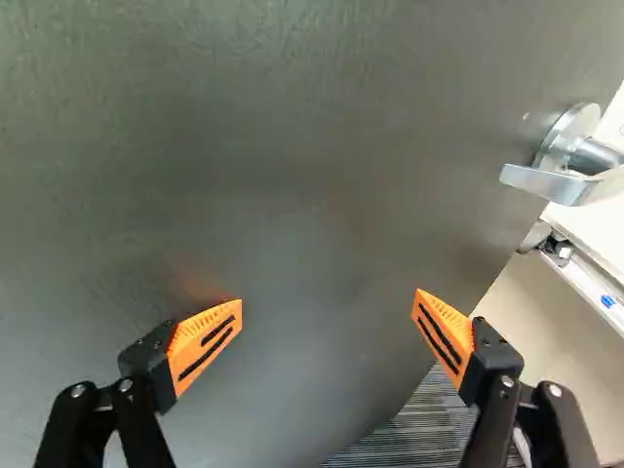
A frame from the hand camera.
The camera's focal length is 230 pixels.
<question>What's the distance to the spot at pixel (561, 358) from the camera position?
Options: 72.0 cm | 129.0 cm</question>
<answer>72.0 cm</answer>
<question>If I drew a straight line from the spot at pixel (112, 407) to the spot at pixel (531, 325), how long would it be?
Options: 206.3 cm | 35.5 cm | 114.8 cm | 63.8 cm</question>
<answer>114.8 cm</answer>
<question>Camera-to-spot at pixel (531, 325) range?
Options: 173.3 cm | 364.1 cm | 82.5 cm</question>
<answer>82.5 cm</answer>
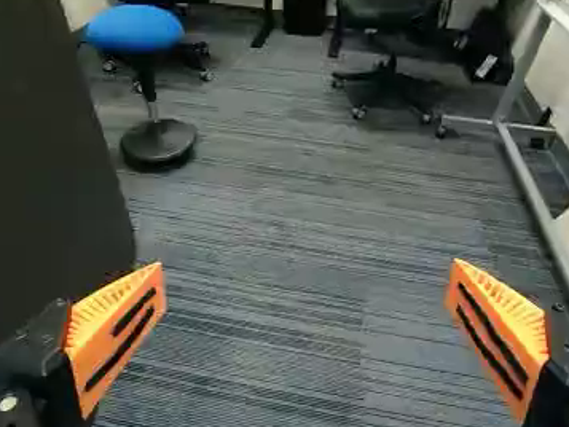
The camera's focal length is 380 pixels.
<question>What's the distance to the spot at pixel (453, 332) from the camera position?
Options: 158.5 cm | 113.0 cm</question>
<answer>113.0 cm</answer>
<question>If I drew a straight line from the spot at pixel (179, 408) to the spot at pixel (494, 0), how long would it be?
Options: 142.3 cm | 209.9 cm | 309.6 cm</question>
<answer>309.6 cm</answer>
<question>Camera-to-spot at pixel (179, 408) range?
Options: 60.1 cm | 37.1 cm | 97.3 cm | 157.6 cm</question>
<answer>97.3 cm</answer>
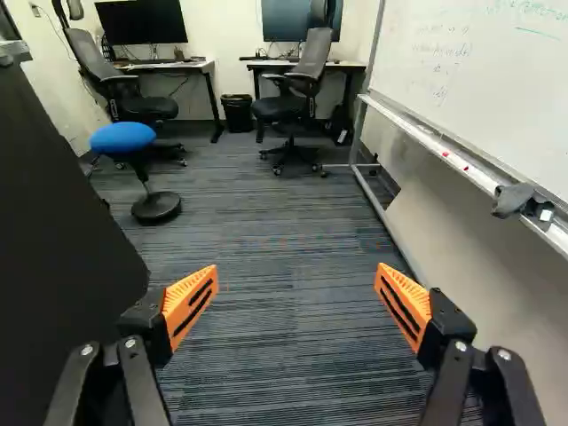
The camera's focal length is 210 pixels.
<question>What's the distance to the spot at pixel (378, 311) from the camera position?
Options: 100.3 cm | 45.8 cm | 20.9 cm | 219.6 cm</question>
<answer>100.3 cm</answer>
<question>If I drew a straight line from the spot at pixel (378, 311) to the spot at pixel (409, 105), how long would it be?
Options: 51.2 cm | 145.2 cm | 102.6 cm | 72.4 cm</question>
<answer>102.6 cm</answer>
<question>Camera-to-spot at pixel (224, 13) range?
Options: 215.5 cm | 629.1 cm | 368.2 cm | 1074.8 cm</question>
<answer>215.5 cm</answer>
